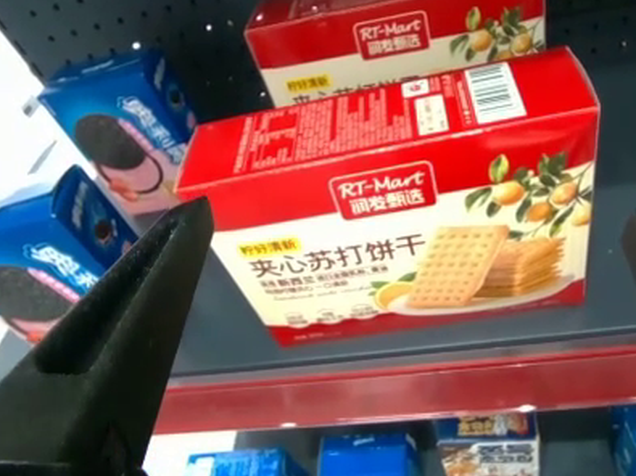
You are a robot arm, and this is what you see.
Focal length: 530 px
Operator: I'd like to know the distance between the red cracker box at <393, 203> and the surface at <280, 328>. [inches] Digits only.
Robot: 5.4
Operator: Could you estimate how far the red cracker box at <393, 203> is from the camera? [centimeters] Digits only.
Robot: 25.7
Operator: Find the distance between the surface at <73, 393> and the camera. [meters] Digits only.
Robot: 0.079
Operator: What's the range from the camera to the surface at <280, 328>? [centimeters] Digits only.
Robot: 35.1
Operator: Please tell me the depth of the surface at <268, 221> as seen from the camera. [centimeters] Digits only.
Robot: 27.3
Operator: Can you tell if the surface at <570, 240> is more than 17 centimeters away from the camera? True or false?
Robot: true
